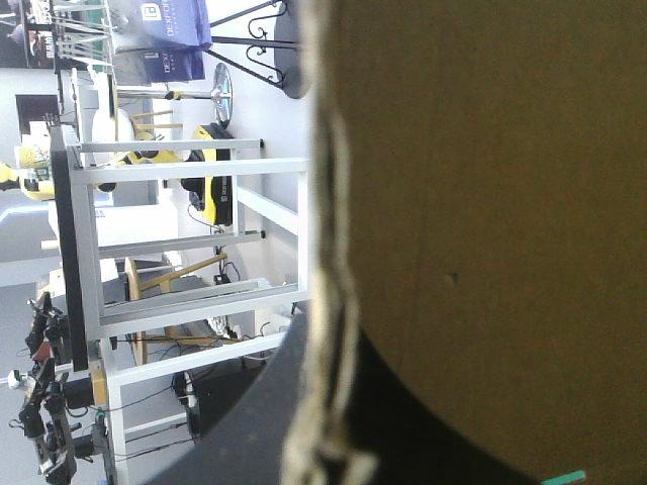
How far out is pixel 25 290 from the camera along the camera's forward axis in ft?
13.041

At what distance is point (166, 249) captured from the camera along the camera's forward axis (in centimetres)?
252.4

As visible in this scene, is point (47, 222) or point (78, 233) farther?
point (47, 222)

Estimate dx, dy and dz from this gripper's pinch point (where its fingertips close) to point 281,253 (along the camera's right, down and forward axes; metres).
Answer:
(-0.188, 0.143, 2.323)

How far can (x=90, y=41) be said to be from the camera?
206.2 centimetres

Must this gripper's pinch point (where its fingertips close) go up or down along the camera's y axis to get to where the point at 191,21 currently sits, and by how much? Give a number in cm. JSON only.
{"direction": "up", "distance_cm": 73.5}

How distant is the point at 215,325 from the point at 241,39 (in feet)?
5.660

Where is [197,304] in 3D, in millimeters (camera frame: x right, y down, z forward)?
(-439, 315, 1805)

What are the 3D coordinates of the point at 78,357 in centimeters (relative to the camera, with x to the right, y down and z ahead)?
(-73.0, 42.4, 152.9)

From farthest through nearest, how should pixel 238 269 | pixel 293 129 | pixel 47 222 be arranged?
pixel 47 222 > pixel 238 269 > pixel 293 129

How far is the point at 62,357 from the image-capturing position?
172.8cm

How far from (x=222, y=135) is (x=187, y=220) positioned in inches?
36.61

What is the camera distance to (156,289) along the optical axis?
2920mm

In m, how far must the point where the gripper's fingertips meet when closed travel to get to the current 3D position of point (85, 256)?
1.565

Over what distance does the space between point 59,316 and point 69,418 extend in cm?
45.8

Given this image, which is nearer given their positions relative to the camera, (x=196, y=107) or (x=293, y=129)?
(x=293, y=129)

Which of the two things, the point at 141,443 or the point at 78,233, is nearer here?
the point at 78,233

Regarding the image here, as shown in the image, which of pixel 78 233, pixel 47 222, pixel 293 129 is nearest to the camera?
pixel 78 233

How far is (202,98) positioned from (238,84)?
0.386m

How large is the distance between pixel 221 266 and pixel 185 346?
633 millimetres

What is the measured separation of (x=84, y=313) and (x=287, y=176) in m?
0.984

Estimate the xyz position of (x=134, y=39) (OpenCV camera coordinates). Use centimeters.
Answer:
(-64.6, -62.3, 176.6)

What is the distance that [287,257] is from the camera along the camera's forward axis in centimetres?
236.9

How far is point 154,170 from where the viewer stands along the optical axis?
1601 mm

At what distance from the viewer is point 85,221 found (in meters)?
1.520

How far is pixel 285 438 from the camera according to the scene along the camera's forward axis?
6.9 cm

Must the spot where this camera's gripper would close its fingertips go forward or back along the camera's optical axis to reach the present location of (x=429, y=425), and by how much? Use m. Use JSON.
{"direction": "back", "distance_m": 0.049}
